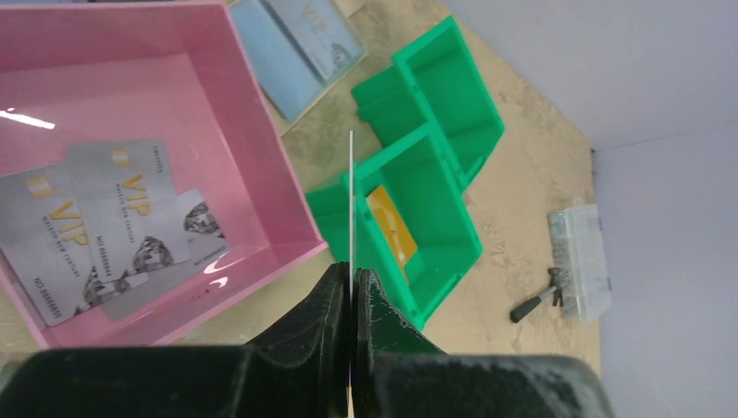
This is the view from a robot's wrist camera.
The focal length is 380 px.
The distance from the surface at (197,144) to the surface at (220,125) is 2.3 cm.
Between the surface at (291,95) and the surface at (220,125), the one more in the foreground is the surface at (220,125).
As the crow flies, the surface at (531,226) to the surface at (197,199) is 53.0 cm.
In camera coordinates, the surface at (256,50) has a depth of 30.9 cm.
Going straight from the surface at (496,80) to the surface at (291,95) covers 39.9 cm.
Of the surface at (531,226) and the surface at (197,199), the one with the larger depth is the surface at (531,226).
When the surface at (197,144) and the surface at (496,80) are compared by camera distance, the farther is the surface at (496,80).
